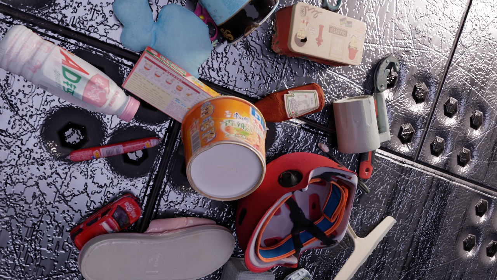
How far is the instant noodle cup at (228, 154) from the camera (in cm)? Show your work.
Edges: (223, 95), (223, 200)
Physical size ~ 17.1 cm
Size in the image = 200 - 95 = 105 px
Focal length ~ 360 px
Distance from the camera = focal length * physical size / size in the image = 360 * 17.1 / 105 = 58.6 cm
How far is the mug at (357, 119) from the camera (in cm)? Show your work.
Edges: (357, 96), (366, 152)
Physical size ~ 11.6 cm
Size in the image = sqrt((366 - 357)**2 + (152 - 96)**2) = 57 px
Distance from the camera = focal length * physical size / size in the image = 360 * 11.6 / 57 = 73.3 cm
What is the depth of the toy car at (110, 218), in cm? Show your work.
Edges: (72, 242), (139, 203)
Physical size ~ 12.9 cm
Size in the image = sqrt((139 - 72)**2 + (242 - 203)**2) = 78 px
Distance from the camera = focal length * physical size / size in the image = 360 * 12.9 / 78 = 59.5 cm
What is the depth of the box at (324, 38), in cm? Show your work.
Edges: (274, 25), (363, 44)
Physical size ~ 17.3 cm
Size in the image = sqrt((363 - 274)**2 + (44 - 25)**2) = 91 px
Distance from the camera = focal length * physical size / size in the image = 360 * 17.3 / 91 = 68.4 cm
